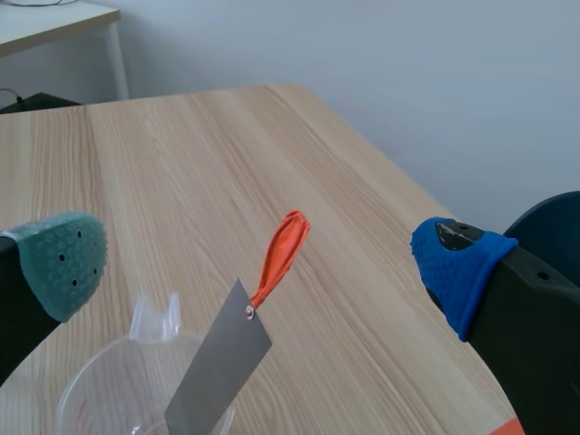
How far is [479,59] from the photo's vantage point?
32.12 inches

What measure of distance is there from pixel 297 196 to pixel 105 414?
12.82 inches

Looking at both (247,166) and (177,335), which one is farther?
(247,166)

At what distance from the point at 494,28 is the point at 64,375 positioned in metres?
0.92

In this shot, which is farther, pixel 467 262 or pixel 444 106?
pixel 444 106

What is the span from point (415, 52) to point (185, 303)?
30.38 inches

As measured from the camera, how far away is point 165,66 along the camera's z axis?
113.3cm

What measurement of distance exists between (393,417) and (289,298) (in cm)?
13.8

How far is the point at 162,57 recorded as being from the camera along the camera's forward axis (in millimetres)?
1118

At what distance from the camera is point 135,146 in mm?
556

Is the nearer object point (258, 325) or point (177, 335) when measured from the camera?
point (258, 325)

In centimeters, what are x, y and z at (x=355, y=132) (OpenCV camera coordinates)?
(11.0, -14.4, 64.2)

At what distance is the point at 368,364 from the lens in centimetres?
32.9

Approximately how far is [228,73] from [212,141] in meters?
0.56

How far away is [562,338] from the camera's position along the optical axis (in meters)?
0.07

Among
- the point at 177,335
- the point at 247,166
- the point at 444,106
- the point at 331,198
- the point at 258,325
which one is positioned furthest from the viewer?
the point at 444,106

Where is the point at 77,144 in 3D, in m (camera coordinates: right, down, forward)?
(-0.305, -0.104, 0.548)

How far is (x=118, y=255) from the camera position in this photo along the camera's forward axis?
39.9 cm

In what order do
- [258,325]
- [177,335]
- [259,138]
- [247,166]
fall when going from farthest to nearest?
[259,138] → [247,166] → [177,335] → [258,325]

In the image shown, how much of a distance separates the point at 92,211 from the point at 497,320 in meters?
0.46

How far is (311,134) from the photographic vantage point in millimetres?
624

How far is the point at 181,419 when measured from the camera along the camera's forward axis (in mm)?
256

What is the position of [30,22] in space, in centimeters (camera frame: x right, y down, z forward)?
(-63.7, -47.8, 93.7)
